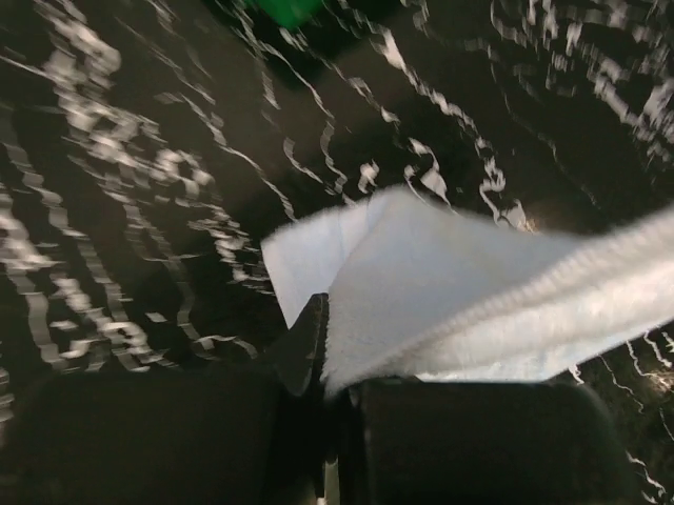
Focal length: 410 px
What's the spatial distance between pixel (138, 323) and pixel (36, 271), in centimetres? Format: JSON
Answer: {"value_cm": 9.0}
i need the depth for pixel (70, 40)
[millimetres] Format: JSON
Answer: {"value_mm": 334}
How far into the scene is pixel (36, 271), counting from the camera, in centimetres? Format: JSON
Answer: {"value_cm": 30.1}
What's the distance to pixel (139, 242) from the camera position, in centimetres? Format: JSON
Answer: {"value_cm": 30.0}
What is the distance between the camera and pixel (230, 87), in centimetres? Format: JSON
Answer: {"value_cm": 31.7}
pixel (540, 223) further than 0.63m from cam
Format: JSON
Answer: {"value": false}
